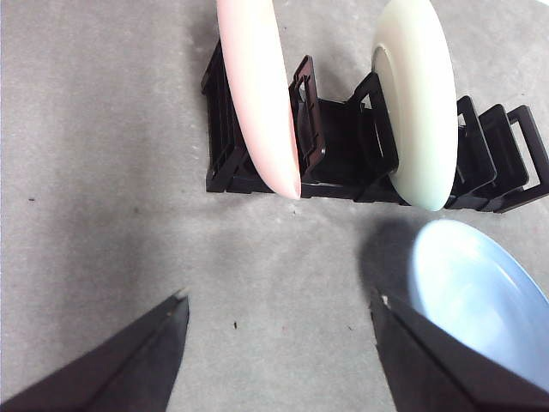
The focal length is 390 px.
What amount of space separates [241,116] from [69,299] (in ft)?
0.58

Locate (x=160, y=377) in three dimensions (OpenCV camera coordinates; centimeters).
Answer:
(-3.1, 4.4, 10.1)

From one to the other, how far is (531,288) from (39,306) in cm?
42.3

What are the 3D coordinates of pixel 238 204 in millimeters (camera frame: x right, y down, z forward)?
(-39, -2, 360)

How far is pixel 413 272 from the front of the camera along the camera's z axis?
1.144 feet

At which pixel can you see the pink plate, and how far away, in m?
[257,86], 0.243 m

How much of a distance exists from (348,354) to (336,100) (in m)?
0.28

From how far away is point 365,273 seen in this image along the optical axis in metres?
0.39

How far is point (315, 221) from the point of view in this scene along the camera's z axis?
0.39 metres

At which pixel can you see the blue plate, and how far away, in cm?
[476, 300], 38.2 cm

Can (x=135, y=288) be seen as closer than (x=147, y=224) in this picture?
Yes

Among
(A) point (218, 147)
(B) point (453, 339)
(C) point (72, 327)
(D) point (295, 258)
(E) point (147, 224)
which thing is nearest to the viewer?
(B) point (453, 339)

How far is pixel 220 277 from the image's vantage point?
0.33 meters

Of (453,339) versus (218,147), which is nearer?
(453,339)

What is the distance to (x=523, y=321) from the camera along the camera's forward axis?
0.37m

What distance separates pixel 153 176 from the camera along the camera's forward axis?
33.5cm

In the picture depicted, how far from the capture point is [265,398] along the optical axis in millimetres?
308

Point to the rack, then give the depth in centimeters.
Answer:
(343, 163), 41.7 centimeters

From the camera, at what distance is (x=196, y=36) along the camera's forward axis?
0.41m

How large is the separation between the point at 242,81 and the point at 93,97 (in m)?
0.17
